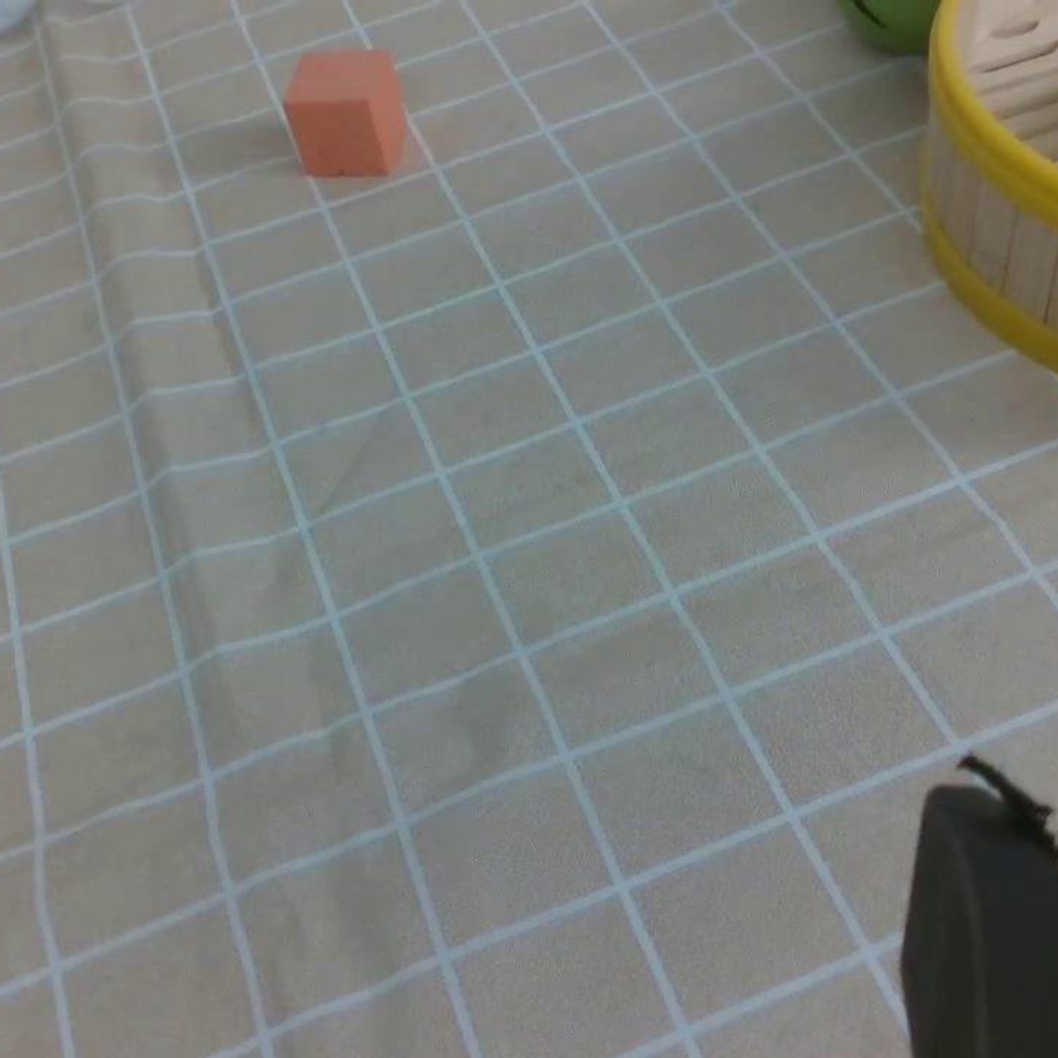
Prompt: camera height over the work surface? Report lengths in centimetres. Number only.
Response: 31.8

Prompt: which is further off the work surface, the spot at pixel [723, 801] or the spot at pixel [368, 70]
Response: spot at pixel [368, 70]

